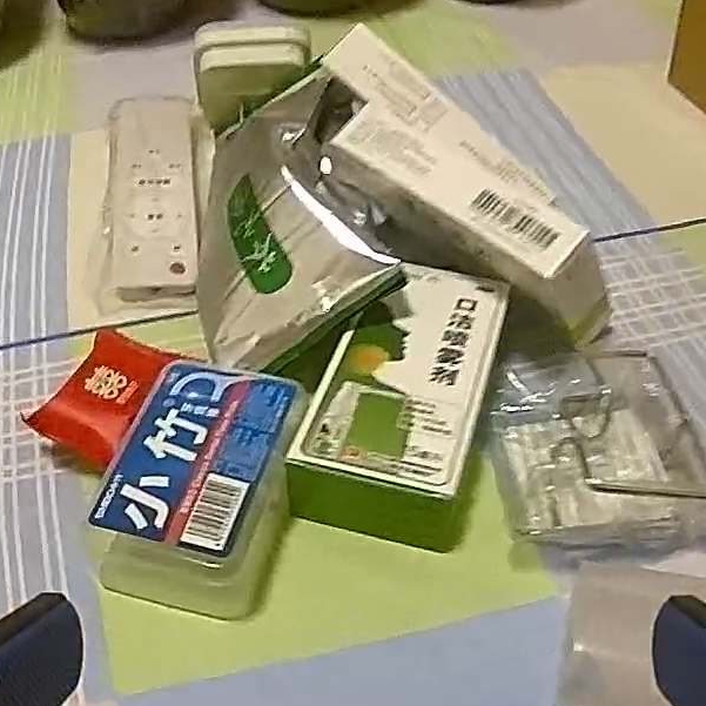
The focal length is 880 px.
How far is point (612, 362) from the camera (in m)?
0.347
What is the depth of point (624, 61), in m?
0.555
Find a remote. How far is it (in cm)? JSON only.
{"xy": [154, 132], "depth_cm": 43.4}
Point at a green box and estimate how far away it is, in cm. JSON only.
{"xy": [383, 455], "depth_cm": 28.1}
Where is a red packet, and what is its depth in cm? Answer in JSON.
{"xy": [89, 412], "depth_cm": 30.6}
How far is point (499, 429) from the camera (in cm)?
32.6
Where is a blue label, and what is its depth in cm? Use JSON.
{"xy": [207, 434], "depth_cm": 28.5}
